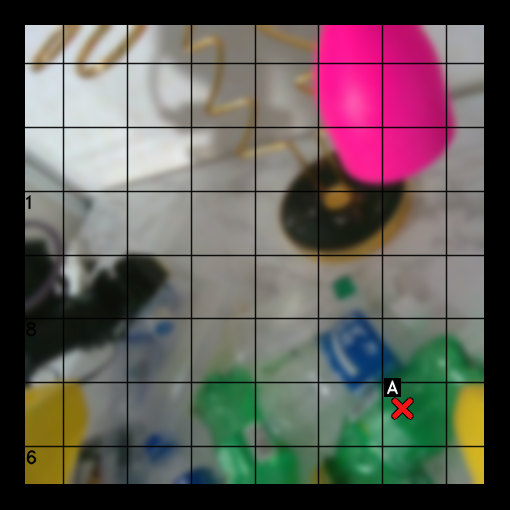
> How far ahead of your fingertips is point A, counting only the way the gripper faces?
0.124 m
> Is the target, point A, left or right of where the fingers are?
Right
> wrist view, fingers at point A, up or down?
Down
